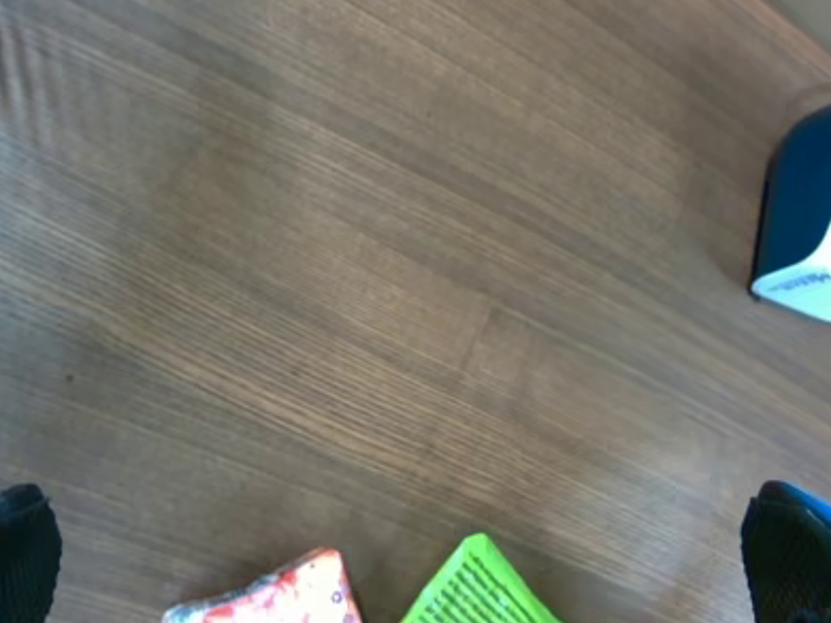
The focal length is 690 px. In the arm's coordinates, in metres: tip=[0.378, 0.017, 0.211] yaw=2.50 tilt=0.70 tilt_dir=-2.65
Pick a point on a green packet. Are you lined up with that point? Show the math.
Green packet: at (476, 617)
Spot straight below the gripper: (226, 431)
Gap right in the picture: about 0.112 m
Gap up in the picture: about -0.081 m
Picture right, in the arm's axes = (cos(yaw), sin(yaw)) = (cos(2.50), sin(2.50)) = (-0.801, 0.598)
Picture up, in the arm's axes = (-sin(yaw), cos(yaw)) = (-0.598, -0.801)
Move = gap right * picture right + gap up * picture up = 0.112 * (-0.801, 0.598) + (-0.081) * (-0.598, -0.801) = (-0.041, 0.132) m
Goal = tip + move = (0.378, 0.017) + (-0.041, 0.132) = (0.337, 0.149) m
Distance to move = sqrt((-0.041)^2 + 0.132^2) = 0.138 m
Lined up (within 0.02 m)? 0.138 >= 0.02, so no
